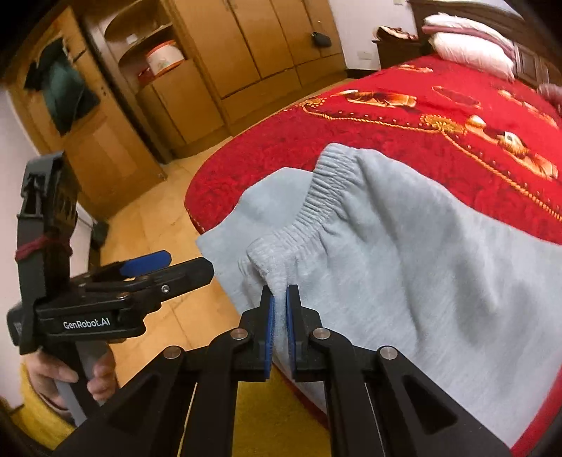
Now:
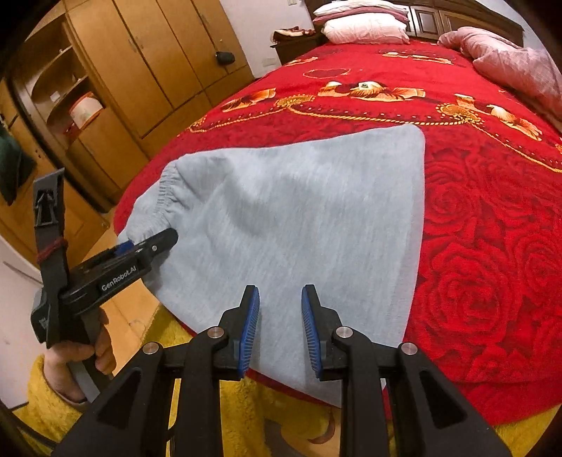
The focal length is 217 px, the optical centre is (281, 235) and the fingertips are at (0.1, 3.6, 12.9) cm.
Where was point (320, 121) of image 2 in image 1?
[489, 175]
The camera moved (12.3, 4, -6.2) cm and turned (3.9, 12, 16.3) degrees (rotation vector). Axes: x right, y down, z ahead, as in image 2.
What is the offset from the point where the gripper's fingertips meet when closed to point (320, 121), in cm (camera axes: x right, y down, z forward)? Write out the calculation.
Same point in image 1: (489, 175)
Lens distortion: too large to triangulate
Estimated depth ≈ 26.7 cm
Right of the camera ≈ 5.4 cm
Down from the camera ≈ -15.9 cm
From the fingertips = (right, down, depth) - fingertips = (5.4, -15.9, 26.7) - (0.1, 3.6, 12.9) = (5.3, -19.5, 13.8) cm
Between the fingers? no
